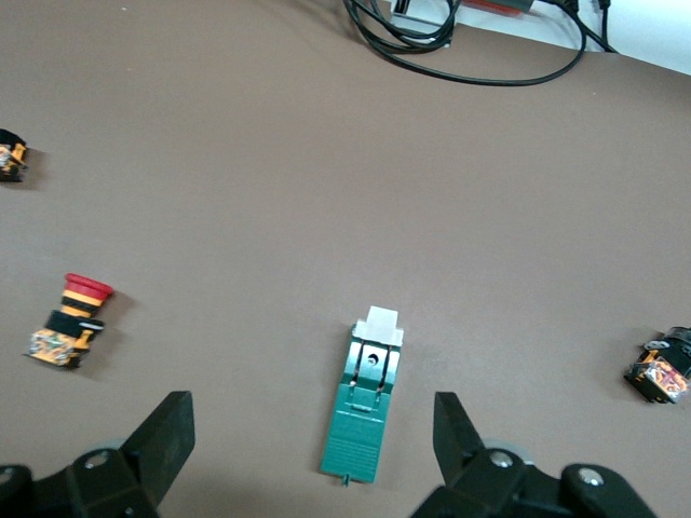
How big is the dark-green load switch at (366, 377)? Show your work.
True size ≈ 13.8 cm
Edge pixels: (345, 485), (380, 308)
Size in the image = √((380 - 345)² + (485 - 308)²) = 180 px
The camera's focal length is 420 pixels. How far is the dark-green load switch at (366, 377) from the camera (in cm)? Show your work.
Depth = focal length · true size / size in the image = 420 · 13.8 / 180 = 32.2 cm
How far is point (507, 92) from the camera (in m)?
0.479
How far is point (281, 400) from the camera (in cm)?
35.9
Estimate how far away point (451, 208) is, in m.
0.428
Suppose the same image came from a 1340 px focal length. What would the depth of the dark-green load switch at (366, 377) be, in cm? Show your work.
Depth = focal length · true size / size in the image = 1340 · 13.8 / 180 = 102.7 cm
